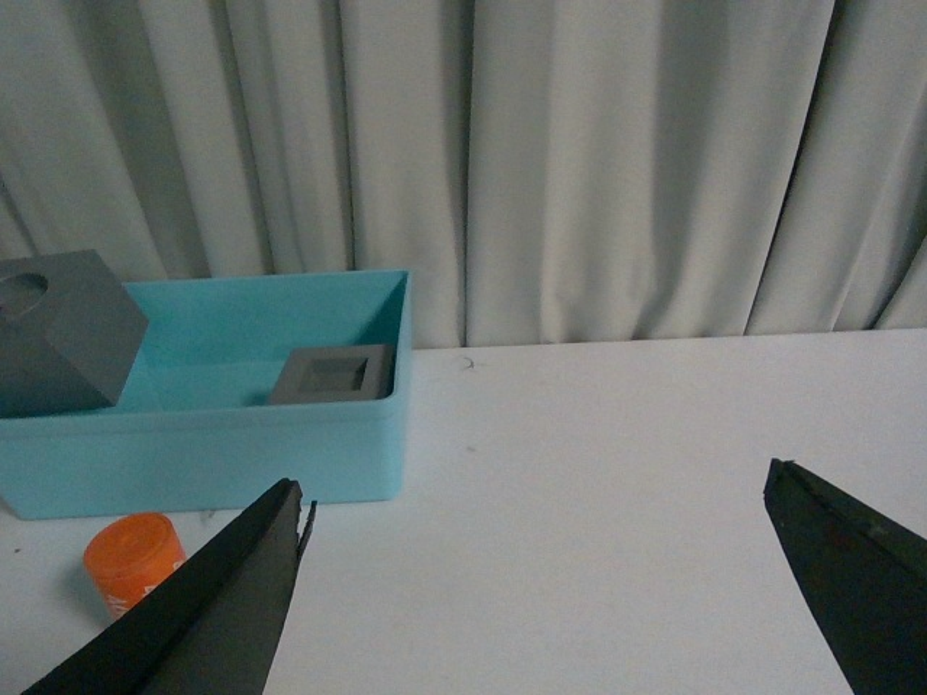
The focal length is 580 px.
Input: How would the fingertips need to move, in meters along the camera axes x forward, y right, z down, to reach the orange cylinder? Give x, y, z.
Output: (0.216, -0.189, 0.086)
